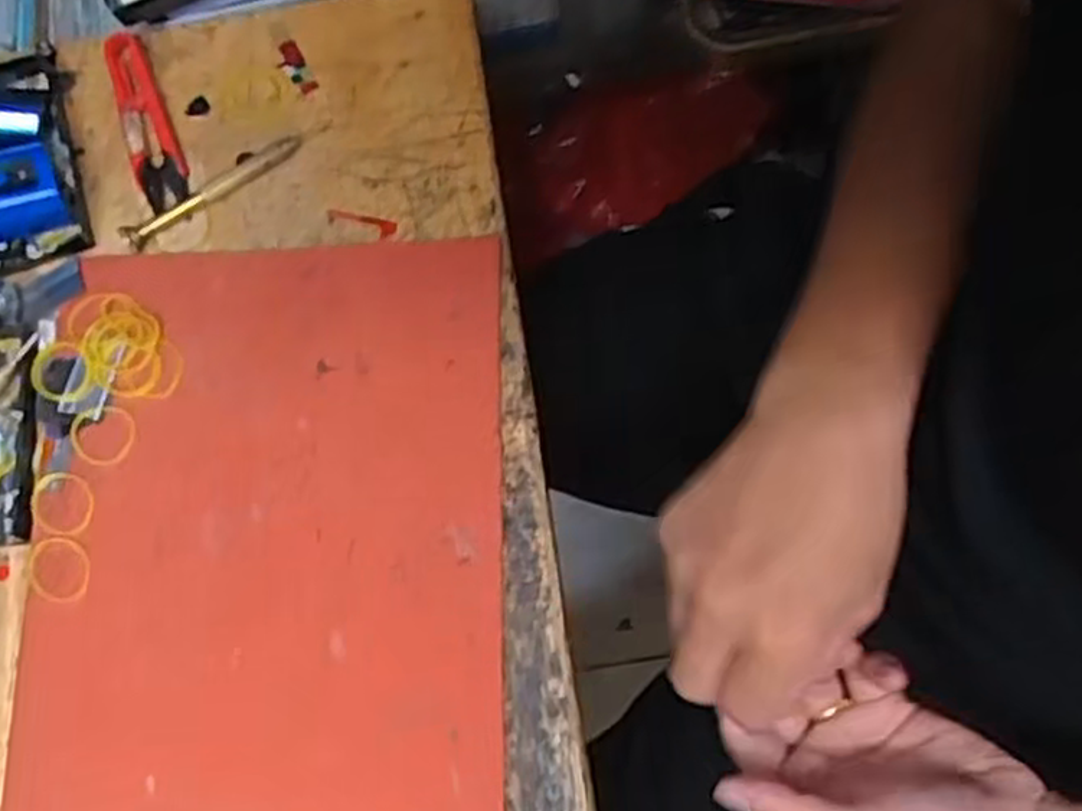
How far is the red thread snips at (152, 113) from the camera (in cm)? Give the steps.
Edge pixels: (116, 32), (173, 209)
Actual size across the view ≈ 9.0 cm
Apparent size = √((173 - 116)² + (209 - 32)²) = 186 px
Focal length ≈ 990 px
Depth = focal length · actual size / apparent size = 990 · 9.0 / 186 = 47.9 cm
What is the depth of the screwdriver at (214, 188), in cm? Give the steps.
Edge pixels: (125, 243), (303, 138)
Actual size across the view ≈ 9.8 cm
Apparent size = √((303 - 125)² + (243 - 138)²) = 207 px
Depth = focal length · actual size / apparent size = 990 · 9.8 / 207 = 46.9 cm
